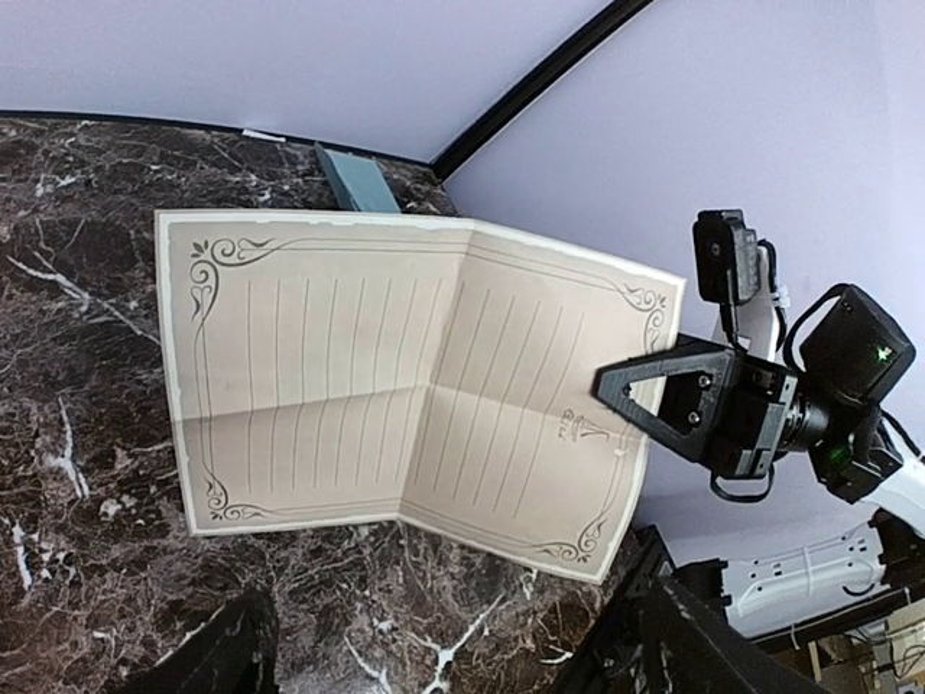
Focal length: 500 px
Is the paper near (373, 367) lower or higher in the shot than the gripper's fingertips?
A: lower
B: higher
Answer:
B
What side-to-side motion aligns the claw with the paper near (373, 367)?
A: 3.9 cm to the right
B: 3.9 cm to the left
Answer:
B
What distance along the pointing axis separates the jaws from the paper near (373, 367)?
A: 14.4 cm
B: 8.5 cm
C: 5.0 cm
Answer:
A
